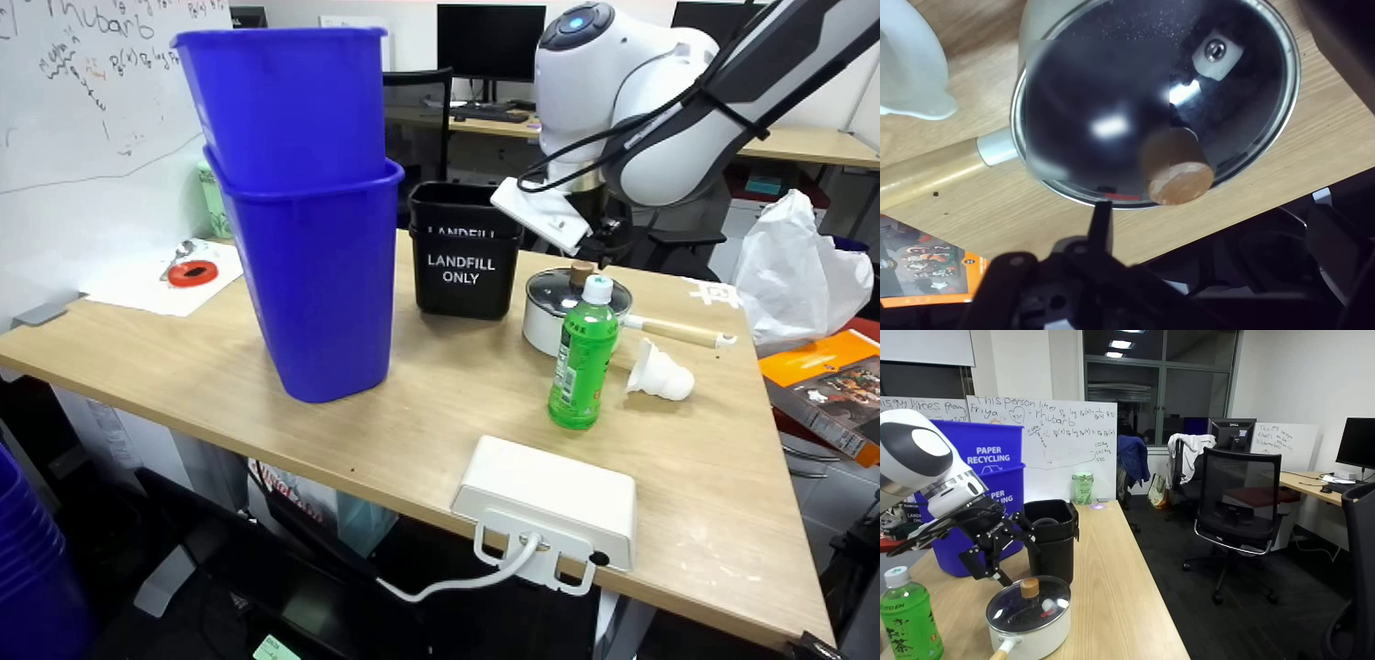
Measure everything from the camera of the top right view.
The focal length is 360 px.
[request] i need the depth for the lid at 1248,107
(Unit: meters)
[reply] 0.211 meters.
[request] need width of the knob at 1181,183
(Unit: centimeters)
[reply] 3.3 centimeters.
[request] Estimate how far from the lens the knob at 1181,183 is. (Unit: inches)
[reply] 7.1 inches.
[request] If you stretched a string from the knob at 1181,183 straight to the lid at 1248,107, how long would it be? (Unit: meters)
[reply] 0.068 meters.
